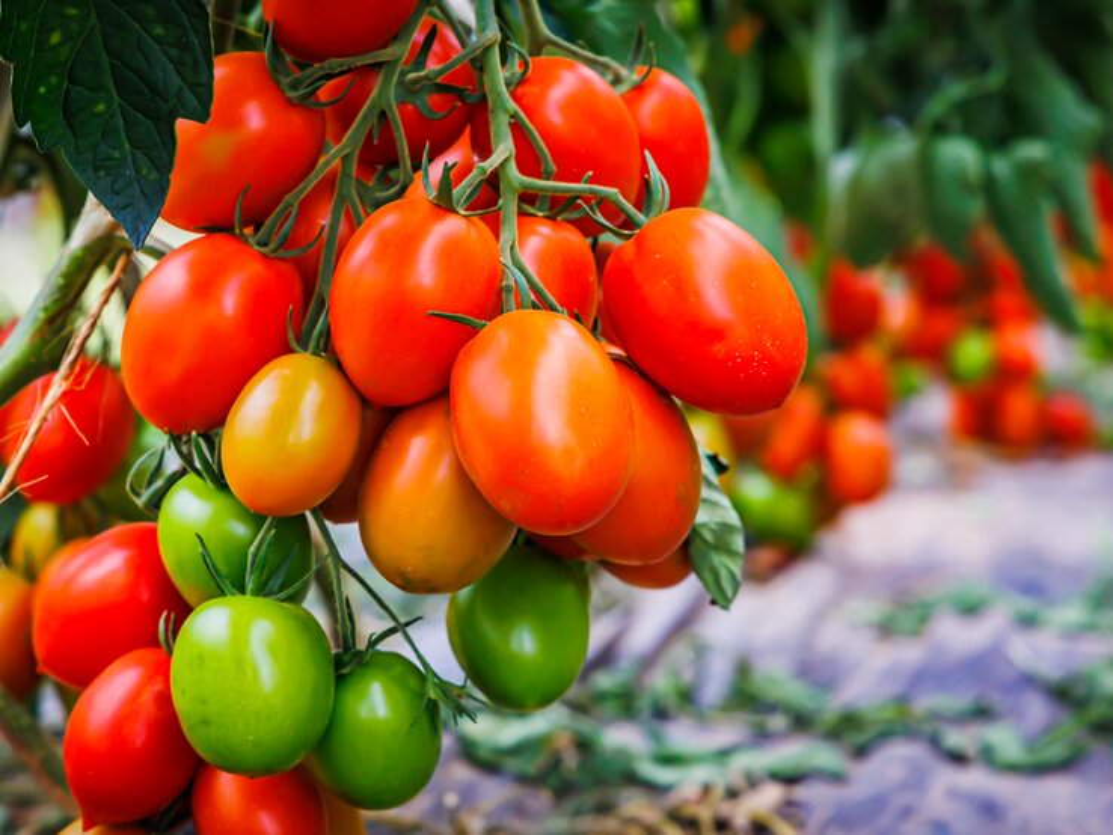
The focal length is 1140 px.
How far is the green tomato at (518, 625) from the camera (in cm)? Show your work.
Edges: (518, 541), (518, 711)
Real size ≈ 8.8 cm
Size in the image = 711 - 541 = 170 px
Distance from the camera = focal length · real size / size in the image = 1140 · 8.8 / 170 = 59.0 cm
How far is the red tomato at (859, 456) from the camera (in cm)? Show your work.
Edges: (858, 410), (858, 503)
Real size ≈ 15.3 cm
Size in the image = 503 - 410 = 93 px
Distance from the camera = focal length · real size / size in the image = 1140 · 15.3 / 93 = 187.5 cm
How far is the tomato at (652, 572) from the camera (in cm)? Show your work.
Edges: (603, 569), (687, 553)
Real size ≈ 4.5 cm
Size in the image = √((687 - 603)² + (569 - 553)²) = 86 px
Distance from the camera = focal length · real size / size in the image = 1140 · 4.5 / 86 = 59.7 cm
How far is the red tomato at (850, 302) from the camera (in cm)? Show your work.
Edges: (844, 261), (844, 344)
Real size ≈ 14.3 cm
Size in the image = 344 - 261 = 83 px
Distance from the camera = focal length · real size / size in the image = 1140 · 14.3 / 83 = 196.4 cm
